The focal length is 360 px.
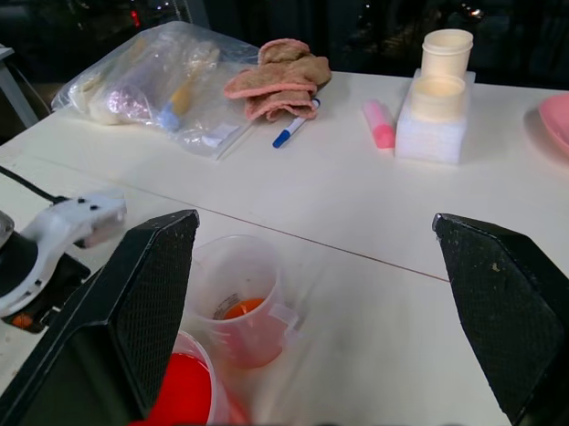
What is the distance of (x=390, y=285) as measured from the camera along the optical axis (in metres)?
0.342

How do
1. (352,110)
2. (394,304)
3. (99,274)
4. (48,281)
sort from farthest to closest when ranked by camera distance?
(352,110) > (394,304) > (48,281) > (99,274)

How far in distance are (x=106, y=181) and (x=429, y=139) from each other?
0.456m

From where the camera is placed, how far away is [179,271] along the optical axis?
0.084 m

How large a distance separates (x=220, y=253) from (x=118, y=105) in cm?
42.7

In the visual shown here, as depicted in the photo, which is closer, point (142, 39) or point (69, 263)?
point (69, 263)

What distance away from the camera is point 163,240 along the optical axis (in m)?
0.076

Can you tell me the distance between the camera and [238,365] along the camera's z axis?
30.3 centimetres

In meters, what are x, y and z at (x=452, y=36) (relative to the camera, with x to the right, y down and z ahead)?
(0.203, -0.214, 0.438)

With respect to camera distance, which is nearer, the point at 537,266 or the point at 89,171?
the point at 537,266

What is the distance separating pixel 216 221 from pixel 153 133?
26.5cm

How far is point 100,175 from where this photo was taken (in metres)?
0.557

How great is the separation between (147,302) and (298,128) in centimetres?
50.7

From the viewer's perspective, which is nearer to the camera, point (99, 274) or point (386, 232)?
point (99, 274)

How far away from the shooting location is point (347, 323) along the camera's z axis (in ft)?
1.059

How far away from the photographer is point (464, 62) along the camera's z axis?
44.1 centimetres

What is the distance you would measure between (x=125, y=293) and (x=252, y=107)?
21.07 inches

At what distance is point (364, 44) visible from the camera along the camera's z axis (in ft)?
3.320

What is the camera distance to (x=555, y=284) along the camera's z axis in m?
0.065

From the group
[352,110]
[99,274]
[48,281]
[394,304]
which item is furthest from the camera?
[352,110]

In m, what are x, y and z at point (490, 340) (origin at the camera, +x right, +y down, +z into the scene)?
(0.044, 0.027, 0.077)

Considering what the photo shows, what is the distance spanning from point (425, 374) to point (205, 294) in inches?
7.35

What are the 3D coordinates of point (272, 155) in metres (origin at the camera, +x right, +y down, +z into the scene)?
(-0.017, -0.082, 0.515)
